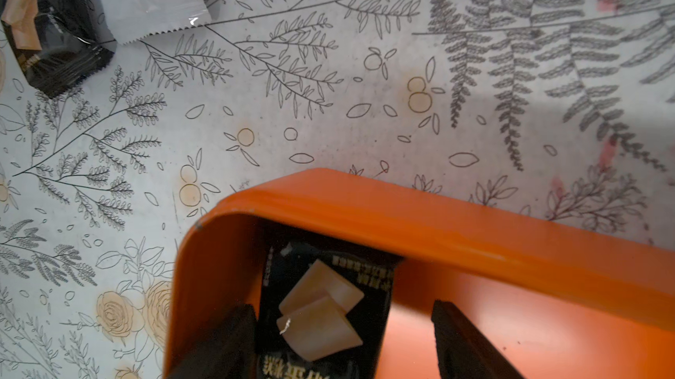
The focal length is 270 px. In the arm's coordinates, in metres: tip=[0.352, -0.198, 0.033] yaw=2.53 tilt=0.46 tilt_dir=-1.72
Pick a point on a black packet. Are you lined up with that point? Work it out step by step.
Black packet: at (338, 375)
Spot straight below the gripper: (339, 314)
Error right in the image: about 0.001 m
Error up in the image: about -0.014 m
Image right, in the arm's axes = (cos(yaw), sin(yaw)) = (cos(2.53), sin(2.53)) = (-0.819, 0.574)
Image up, in the arm's axes = (-sin(yaw), cos(yaw)) = (-0.574, -0.819)
Move = error right * image right + error up * image up = 0.001 * (-0.819, 0.574) + (-0.014) * (-0.574, -0.819) = (0.007, 0.012) m
Goal = tip + move = (0.352, -0.198) + (0.007, 0.012) = (0.359, -0.186) m
Distance to move = sqrt(0.007^2 + 0.012^2) = 0.014 m
Lined up (within 0.02 m)? 0.014 < 0.02, so yes
